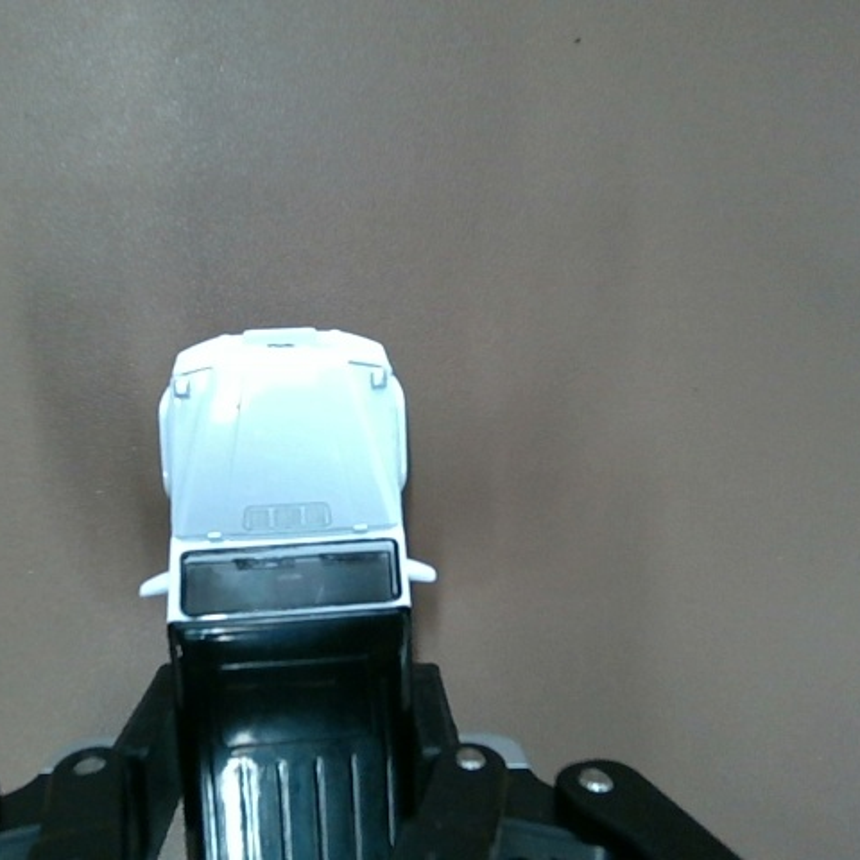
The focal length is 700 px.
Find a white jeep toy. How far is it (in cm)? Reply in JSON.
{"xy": [282, 468], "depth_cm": 13.4}
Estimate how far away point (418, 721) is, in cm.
13.2
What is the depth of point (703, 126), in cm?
16.7
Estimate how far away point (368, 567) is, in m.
0.132
